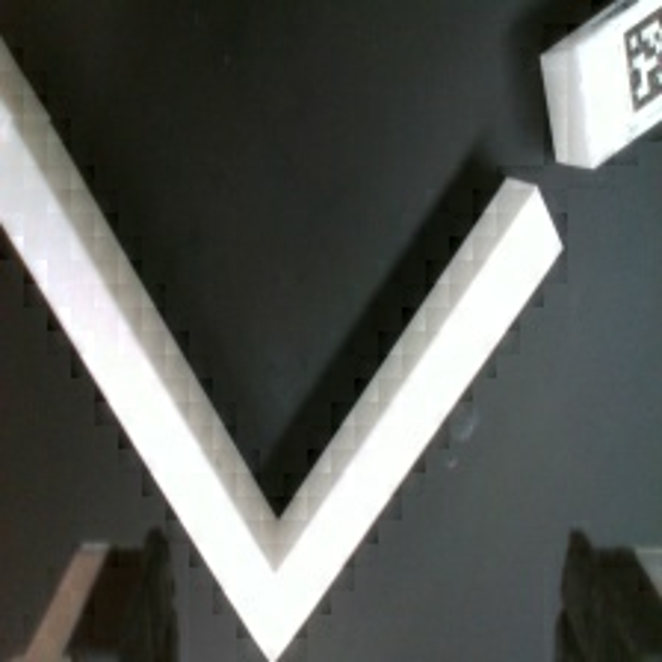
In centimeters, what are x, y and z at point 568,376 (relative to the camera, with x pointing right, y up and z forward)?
(12.2, -1.5, 24.4)

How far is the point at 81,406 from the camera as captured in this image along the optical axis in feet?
0.742

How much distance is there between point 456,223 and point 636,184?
0.302 feet

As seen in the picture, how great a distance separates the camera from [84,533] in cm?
23.5

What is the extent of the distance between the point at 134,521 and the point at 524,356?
20.4 centimetres

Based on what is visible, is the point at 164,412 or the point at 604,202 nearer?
the point at 164,412

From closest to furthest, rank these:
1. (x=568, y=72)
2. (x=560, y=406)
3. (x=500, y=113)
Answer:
(x=568, y=72) < (x=500, y=113) < (x=560, y=406)

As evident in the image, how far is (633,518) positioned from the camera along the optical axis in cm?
25.9

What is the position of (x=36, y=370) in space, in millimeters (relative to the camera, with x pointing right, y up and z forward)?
(-142, -12, 223)

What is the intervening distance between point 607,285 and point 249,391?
18.4 cm

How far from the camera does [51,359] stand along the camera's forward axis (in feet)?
0.729

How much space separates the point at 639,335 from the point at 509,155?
92 mm

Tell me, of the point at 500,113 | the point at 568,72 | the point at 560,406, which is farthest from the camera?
the point at 560,406

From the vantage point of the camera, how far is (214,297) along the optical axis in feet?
0.733

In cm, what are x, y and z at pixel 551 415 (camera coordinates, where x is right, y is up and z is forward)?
(11.3, -2.6, 24.6)

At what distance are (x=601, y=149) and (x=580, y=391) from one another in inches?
3.09

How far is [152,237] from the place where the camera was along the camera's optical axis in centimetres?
21.8

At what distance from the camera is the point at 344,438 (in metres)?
0.223

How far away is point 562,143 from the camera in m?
0.218

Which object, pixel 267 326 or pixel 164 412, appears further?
pixel 267 326

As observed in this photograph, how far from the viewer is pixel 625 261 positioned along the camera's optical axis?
238mm

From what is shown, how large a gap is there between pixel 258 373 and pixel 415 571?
0.342 ft

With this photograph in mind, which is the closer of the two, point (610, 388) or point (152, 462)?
point (152, 462)
